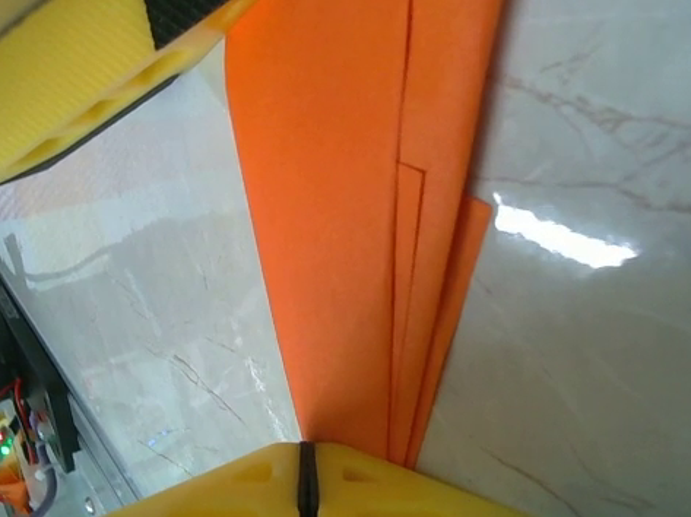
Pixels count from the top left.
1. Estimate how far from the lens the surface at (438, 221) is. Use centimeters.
Around 6.2 centimeters.
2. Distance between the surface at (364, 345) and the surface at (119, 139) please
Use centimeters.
I'd say 8.8 centimeters.
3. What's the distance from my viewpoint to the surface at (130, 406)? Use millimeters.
Estimated at 197 millimeters.
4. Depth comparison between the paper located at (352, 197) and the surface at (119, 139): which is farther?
That would be the surface at (119, 139).
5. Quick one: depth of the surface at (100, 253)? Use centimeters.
About 17.2 centimeters.
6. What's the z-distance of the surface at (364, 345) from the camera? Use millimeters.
77 millimeters from the camera.
